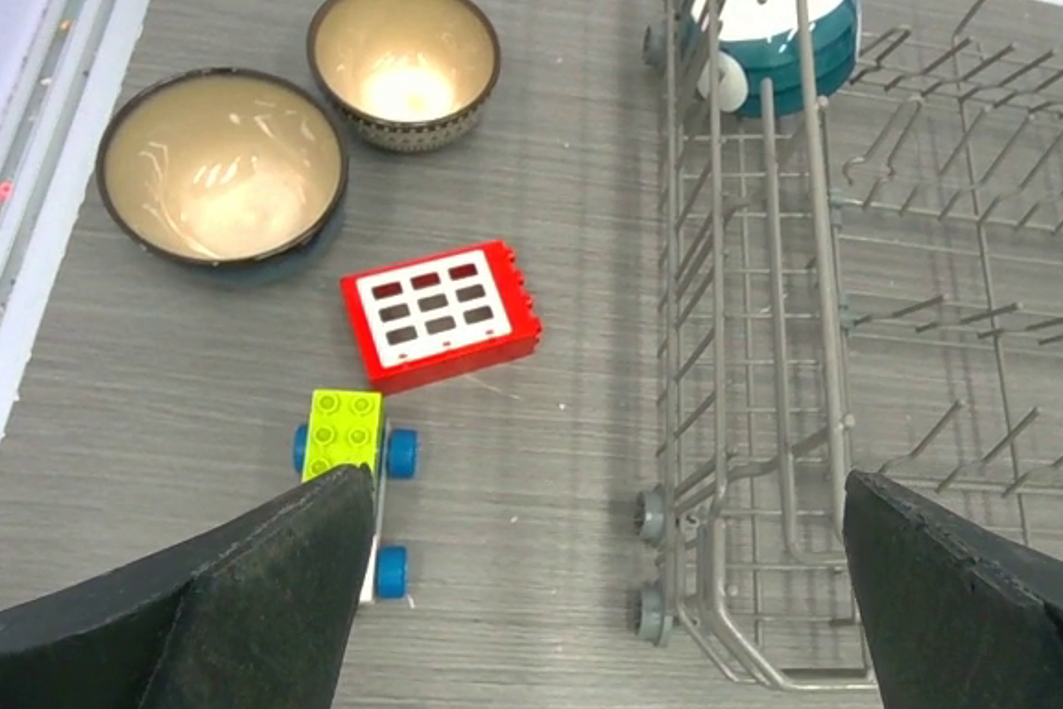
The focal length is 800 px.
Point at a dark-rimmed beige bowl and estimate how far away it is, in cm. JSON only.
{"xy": [222, 165], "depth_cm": 44.9}
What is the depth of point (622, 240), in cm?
52.1
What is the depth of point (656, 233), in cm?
52.7
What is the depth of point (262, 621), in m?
0.103
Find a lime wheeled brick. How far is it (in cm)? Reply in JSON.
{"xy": [346, 438], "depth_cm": 37.7}
